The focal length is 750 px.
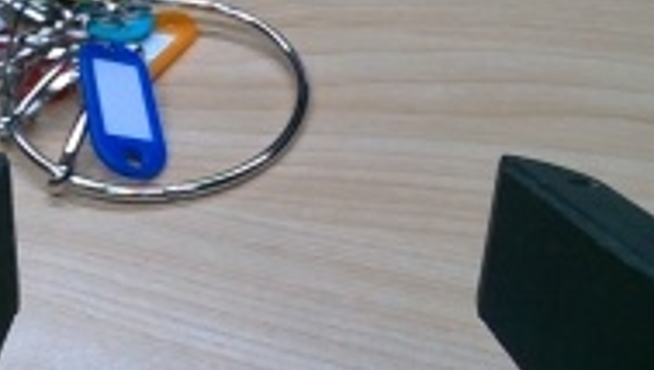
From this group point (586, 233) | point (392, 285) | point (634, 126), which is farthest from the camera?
point (634, 126)

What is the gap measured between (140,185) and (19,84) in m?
0.051

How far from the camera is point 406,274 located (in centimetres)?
18.0

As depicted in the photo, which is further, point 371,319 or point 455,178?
point 455,178

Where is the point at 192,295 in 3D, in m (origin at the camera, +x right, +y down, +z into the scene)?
(-0.031, 0.025, 0.170)

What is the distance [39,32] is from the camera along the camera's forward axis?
0.721ft

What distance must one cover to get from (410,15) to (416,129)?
0.058m

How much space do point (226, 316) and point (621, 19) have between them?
16.8 cm

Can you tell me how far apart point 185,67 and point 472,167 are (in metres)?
0.091

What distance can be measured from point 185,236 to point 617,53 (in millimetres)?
146

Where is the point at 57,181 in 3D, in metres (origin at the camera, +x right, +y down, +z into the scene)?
(-0.070, -0.001, 0.186)

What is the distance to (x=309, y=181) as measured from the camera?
0.199 meters

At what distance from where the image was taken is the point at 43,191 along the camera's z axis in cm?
19.1

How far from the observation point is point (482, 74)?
0.235 metres

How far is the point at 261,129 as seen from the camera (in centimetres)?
21.2

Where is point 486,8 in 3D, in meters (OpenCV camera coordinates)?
(0.051, -0.058, 0.262)

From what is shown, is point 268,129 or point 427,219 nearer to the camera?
point 427,219

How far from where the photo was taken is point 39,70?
20.6 cm

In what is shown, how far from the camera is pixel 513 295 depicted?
97mm

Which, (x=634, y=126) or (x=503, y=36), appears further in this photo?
(x=503, y=36)

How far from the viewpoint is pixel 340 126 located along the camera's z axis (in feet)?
0.707

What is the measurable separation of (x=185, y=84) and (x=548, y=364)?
159mm

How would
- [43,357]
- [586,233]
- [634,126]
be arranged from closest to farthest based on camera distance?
[586,233]
[43,357]
[634,126]
